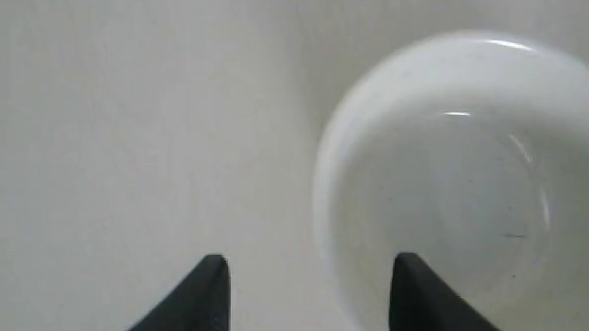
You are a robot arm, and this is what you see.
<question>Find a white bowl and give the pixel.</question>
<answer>(x=477, y=199)</answer>
